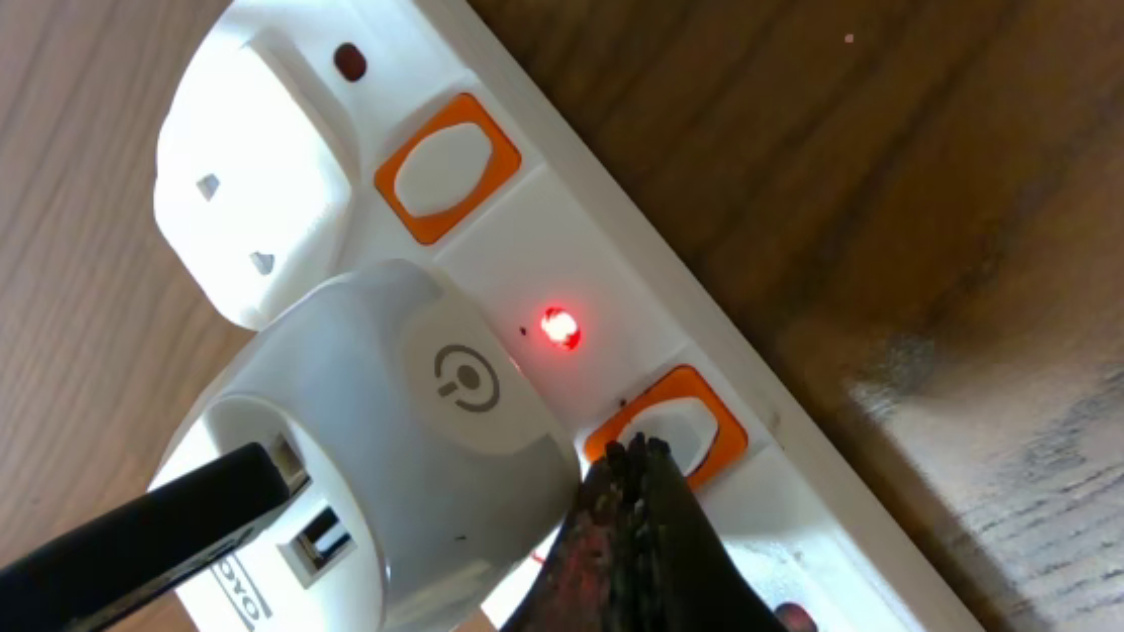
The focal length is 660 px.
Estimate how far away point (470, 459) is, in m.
0.08
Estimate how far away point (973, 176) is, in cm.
9.6
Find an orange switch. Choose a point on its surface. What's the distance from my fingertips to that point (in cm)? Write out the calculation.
Where the fingertips would meet: pixel (602, 512), depth: about 9.5 cm
Orange switch: pixel (455, 162), depth: about 10.4 cm
Forward = object depth - fingertip depth = 10.4 - 9.5 = 0.9 cm
Right of the fingertips: about -2.3 cm
Down from the fingertips: about -5.2 cm
Distance = sqrt(forward^2 + right^2 + down^2) = sqrt(0.9^2 + (-2.3)^2 + (-5.2)^2) = 5.8 cm
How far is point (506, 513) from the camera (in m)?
0.08
